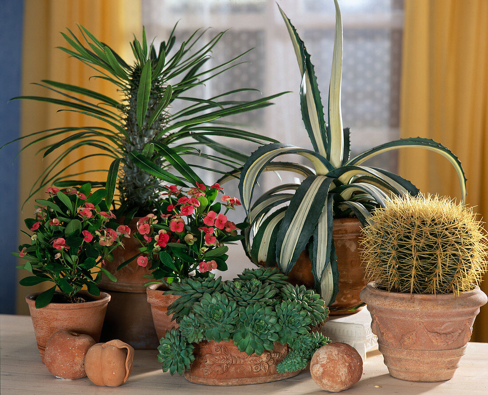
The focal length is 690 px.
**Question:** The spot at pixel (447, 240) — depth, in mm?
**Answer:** The camera is 1007 mm from the spot at pixel (447, 240).

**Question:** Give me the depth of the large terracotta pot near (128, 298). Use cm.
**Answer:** It's roughly 126 cm from the lens.

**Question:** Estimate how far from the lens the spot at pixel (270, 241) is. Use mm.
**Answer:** About 1217 mm from the camera.

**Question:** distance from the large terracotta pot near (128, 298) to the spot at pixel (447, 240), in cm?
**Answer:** My estimate is 58 cm.

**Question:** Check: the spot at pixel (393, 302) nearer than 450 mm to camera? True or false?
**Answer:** False.

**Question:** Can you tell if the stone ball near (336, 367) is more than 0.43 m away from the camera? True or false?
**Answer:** True.

